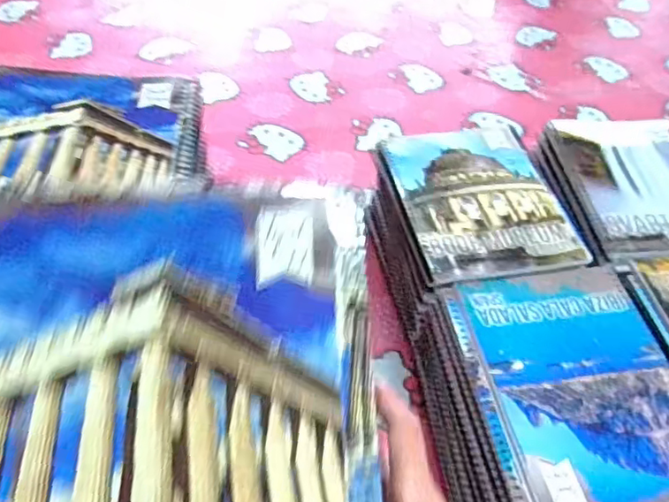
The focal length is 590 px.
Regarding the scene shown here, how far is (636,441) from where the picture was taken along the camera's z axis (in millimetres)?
421

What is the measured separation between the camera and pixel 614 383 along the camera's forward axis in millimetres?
449

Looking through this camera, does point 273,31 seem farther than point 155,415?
Yes

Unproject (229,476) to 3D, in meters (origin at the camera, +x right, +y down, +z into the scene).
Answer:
(-0.040, 0.085, 0.222)

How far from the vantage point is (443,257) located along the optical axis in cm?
52.7

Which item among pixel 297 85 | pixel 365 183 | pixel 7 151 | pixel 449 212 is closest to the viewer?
pixel 7 151

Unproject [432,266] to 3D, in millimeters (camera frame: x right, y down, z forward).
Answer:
(87, 14, 523)

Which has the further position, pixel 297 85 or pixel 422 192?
pixel 297 85

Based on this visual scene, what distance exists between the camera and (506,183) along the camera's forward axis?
59.4 cm

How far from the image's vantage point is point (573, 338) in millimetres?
478

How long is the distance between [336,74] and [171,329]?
0.761 metres

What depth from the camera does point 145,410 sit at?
22.6cm

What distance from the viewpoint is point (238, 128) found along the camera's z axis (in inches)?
32.04

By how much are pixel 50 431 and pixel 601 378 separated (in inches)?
15.31

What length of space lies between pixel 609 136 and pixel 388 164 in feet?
0.845

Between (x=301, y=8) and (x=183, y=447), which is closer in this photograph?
(x=183, y=447)

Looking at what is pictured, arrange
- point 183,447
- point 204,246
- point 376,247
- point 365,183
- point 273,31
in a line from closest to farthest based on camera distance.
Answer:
point 183,447
point 204,246
point 376,247
point 365,183
point 273,31

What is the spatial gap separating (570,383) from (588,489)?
0.261 feet

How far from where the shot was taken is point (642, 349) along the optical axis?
473mm

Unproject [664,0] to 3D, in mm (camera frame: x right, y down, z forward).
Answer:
(653, -497, 1167)

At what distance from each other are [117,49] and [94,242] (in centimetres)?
81.6

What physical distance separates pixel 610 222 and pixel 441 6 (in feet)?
2.217

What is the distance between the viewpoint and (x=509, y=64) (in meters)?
0.973
